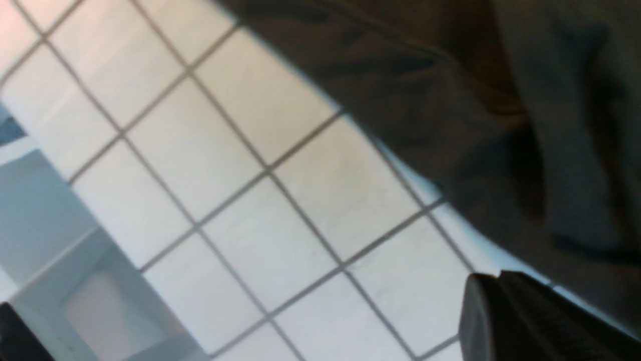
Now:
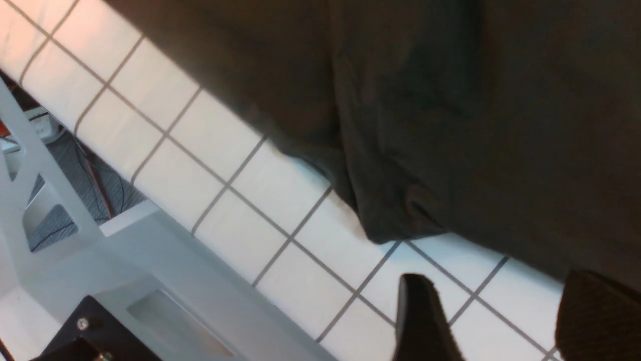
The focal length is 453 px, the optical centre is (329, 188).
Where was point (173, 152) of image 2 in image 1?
[128, 160]
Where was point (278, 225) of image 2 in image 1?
[254, 298]
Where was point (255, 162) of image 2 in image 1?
[239, 207]
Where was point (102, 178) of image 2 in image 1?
hidden
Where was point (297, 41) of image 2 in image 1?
[339, 50]
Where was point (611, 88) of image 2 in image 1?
out of view
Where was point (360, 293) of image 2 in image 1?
out of view
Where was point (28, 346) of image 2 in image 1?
out of view
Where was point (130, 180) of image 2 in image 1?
[67, 183]
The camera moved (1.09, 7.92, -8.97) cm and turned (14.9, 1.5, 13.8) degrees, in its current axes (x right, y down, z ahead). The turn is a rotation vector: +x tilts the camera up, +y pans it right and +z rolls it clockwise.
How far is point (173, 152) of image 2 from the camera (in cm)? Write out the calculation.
Same point in image 1: (128, 160)
Lens distortion: small
Corrected for the turn = (128, 160) rotated by (-14.9, -1.5, -13.8) degrees = (121, 331)
Disparity in y = 331 - 152 = 179 px
Pixels from centre = 331 - 188 = 143 px
Depth = (focal length * move down - pixels from centre * move ahead) / disparity = (453 * 7.92 - 143 * (-8.97)) / 179 = (3587.76 - (-1282.71)) / 179 = 4870.47 / 179 = 27.2 cm
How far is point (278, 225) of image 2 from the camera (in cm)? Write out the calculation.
Same point in image 1: (254, 298)
Lens distortion: small
Corrected for the turn = (254, 298) rotated by (-14.9, -1.5, -13.8) degrees = (280, 453)
Disparity in y = 453 - 225 = 228 px
Pixels from centre = 453 - 188 = 265 px
Depth = (focal length * move down - pixels from centre * move ahead) / disparity = (453 * 7.92 - 265 * (-8.97)) / 228 = (3587.76 - (-2377.05)) / 228 = 5964.81 / 228 = 26.2 cm
